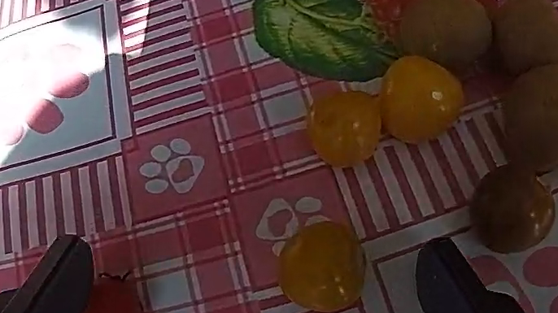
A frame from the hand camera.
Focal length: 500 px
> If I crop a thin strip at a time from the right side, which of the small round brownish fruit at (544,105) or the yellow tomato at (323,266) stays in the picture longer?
The yellow tomato
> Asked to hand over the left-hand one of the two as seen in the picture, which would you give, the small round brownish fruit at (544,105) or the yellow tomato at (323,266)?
The yellow tomato
